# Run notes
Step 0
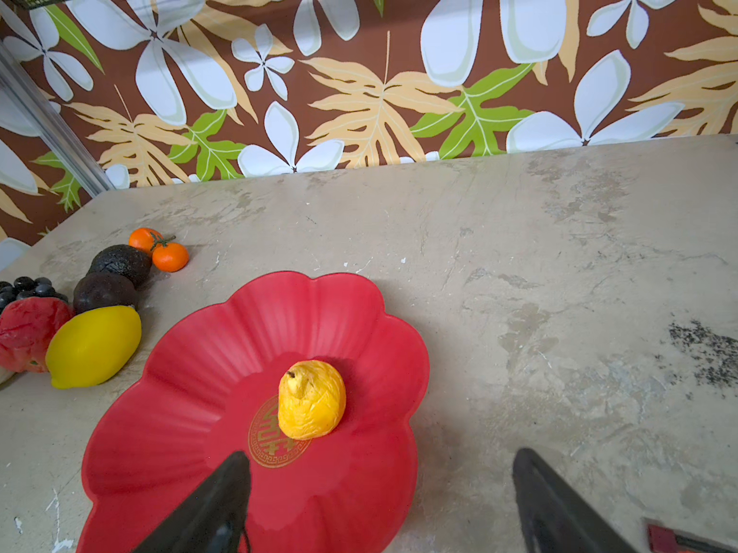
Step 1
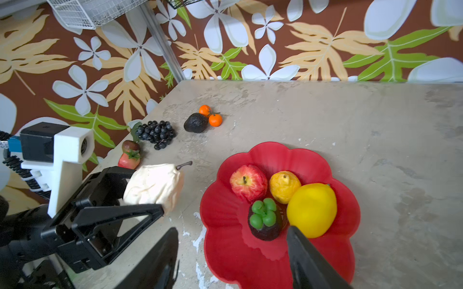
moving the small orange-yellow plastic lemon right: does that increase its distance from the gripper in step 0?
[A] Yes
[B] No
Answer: B
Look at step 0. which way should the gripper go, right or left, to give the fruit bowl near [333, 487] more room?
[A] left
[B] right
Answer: B
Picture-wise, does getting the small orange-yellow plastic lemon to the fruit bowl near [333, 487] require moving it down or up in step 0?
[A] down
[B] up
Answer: A
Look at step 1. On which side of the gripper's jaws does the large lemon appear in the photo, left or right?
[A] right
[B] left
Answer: A
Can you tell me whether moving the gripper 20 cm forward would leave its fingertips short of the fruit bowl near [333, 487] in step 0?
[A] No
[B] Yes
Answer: A
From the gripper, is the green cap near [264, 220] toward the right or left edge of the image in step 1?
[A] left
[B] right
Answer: B
